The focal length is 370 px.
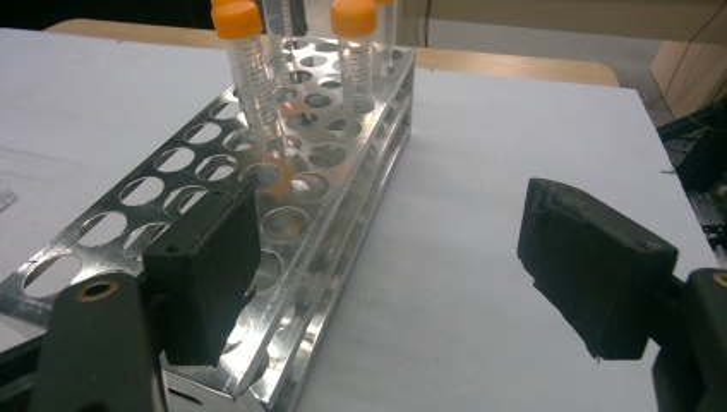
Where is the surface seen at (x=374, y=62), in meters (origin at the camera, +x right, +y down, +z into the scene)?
(0.007, -0.089, 0.232)

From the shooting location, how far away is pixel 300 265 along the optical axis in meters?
0.139

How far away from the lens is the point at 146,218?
15.4 cm

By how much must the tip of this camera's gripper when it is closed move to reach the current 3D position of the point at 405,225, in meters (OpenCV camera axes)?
(0.019, 0.007, 0.135)

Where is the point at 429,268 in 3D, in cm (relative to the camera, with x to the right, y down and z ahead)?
(4.0, 3.8, 22.3)

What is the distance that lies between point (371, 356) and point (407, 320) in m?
0.028

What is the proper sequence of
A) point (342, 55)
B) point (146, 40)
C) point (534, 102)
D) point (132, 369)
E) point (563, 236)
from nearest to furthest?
point (132, 369), point (563, 236), point (342, 55), point (534, 102), point (146, 40)

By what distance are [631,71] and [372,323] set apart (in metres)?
2.205

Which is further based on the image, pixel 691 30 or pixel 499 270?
pixel 691 30

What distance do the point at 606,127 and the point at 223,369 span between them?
347 mm

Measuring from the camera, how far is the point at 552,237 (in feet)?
0.288

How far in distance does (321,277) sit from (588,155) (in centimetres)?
24.5

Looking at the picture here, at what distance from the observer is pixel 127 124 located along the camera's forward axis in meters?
0.341

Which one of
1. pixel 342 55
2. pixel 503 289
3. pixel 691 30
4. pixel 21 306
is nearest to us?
pixel 21 306

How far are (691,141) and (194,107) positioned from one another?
1495 millimetres

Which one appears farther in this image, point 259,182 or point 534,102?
point 534,102

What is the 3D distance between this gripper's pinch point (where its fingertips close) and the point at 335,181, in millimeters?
63

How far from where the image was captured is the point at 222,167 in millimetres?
177

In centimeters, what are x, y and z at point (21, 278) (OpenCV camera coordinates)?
(-12.8, 2.7, 13.9)

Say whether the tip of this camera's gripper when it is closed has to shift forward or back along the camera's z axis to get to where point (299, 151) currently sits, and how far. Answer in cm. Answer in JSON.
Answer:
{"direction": "forward", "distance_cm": 7.1}

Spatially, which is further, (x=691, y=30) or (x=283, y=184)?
(x=691, y=30)

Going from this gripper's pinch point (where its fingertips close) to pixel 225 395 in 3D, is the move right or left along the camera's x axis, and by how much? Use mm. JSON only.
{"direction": "left", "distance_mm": 49}

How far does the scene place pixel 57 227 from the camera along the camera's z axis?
254 mm

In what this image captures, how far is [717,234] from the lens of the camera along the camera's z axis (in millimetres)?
1064

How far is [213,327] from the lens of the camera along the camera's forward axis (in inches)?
2.92

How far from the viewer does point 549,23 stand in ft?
4.317

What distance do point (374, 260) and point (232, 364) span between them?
0.124 meters
